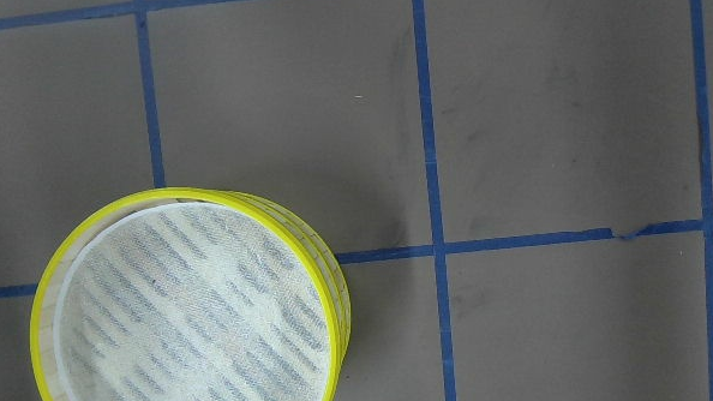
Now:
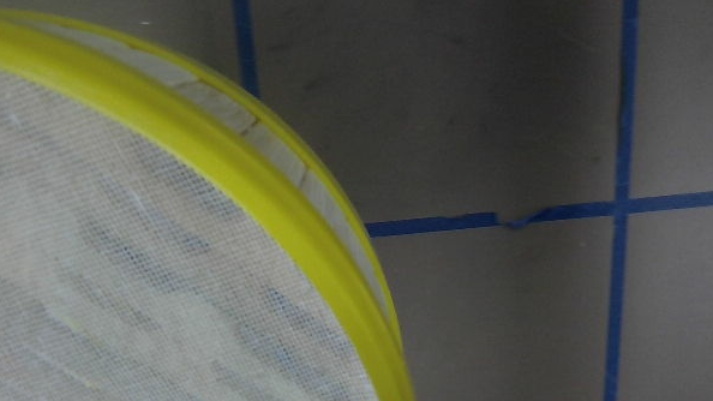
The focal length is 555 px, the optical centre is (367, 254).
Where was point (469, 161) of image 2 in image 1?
[589, 189]
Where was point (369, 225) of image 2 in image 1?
[514, 237]
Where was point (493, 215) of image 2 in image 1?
[609, 230]
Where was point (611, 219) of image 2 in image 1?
[701, 232]
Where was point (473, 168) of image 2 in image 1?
[592, 195]
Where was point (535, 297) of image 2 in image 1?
[646, 295]
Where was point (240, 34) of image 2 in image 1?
[424, 103]
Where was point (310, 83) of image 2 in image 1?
[472, 136]
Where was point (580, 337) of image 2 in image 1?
[684, 330]
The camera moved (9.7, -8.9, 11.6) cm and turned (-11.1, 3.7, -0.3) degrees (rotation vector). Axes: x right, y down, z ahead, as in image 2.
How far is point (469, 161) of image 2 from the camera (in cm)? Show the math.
In image 1: (589, 189)
Lens distortion: small
Without the rotation = (589, 189) rotated by (11.1, -3.7, 0.3) degrees = (557, 80)
Shift in x = 557 - 469 = 88 px
Pixels from centre = 557 - 367 = 190 px
Depth = (focal length * move right - pixels from centre * move ahead) / shift = (555 * 9.7 - 190 * 11.6) / 88 = (5383.5 - 2204) / 88 = 3179.5 / 88 = 36.1 cm
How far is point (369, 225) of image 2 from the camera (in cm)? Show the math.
In image 1: (514, 237)
Lens distortion: small
Without the rotation = (514, 237) rotated by (11.1, -3.7, 0.3) degrees = (480, 129)
Shift in x = 480 - 369 = 111 px
Pixels from centre = 480 - 367 = 113 px
Depth = (focal length * move right - pixels from centre * move ahead) / shift = (555 * 9.7 - 113 * 11.6) / 111 = (5383.5 - 1310.8) / 111 = 4072.7 / 111 = 36.7 cm
